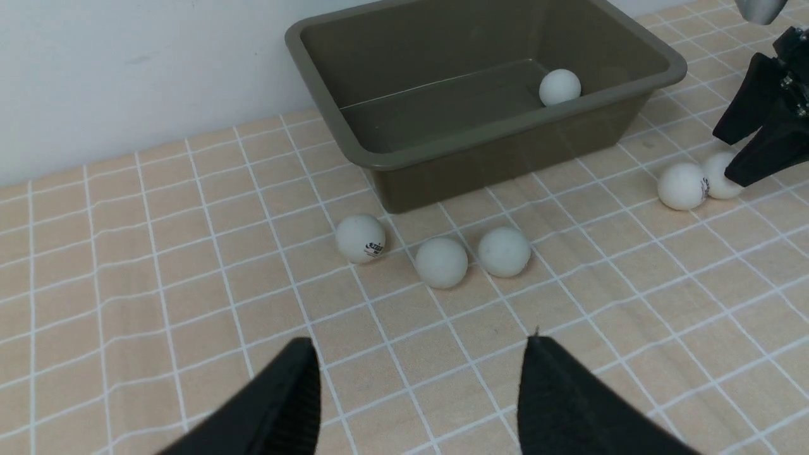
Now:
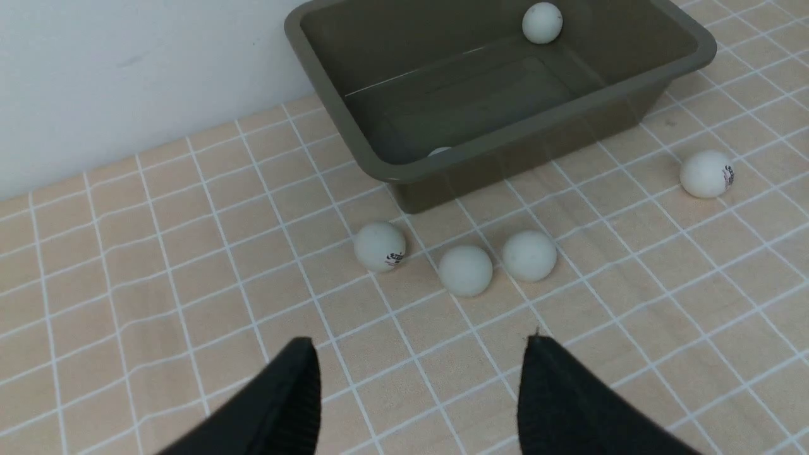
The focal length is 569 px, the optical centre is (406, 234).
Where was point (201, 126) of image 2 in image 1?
[200, 130]
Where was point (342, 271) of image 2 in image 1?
[323, 262]
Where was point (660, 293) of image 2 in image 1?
[632, 294]
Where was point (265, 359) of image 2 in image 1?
[242, 341]
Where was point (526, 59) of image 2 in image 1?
[513, 84]
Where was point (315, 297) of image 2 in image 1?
[294, 284]
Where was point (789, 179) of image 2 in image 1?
[761, 197]
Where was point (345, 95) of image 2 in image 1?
[339, 103]
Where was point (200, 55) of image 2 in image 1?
[204, 59]
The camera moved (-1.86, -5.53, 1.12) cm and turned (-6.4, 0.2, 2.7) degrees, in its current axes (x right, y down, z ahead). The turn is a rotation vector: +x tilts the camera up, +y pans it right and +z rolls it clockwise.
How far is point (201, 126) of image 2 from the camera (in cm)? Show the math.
In image 1: (200, 130)
Lens distortion: small
Without the rotation = (200, 130) rotated by (6.4, -0.2, -2.7) degrees = (186, 73)
Parallax in y = 73 - 126 = -53 px
Pixels from centre = 73 - 234 = -161 px
Depth = (focal length * move down - pixels from centre * move ahead) / parallax = (569 * (-5.53) - (-161) * 1.12) / (-53) = (-3146.57 - (-180.32)) / (-53) = -2966.25 / (-53) = 56.0 cm
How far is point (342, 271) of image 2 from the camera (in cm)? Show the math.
In image 1: (323, 262)
Lens distortion: small
Without the rotation = (323, 262) rotated by (6.4, -0.2, -2.7) degrees = (321, 202)
Parallax in y = 202 - 271 = -69 px
Pixels from centre = 202 - 234 = -32 px
Depth = (focal length * move down - pixels from centre * move ahead) / parallax = (569 * (-5.53) - (-32) * 1.12) / (-69) = (-3146.57 - (-35.84)) / (-69) = -3110.73 / (-69) = 45.1 cm
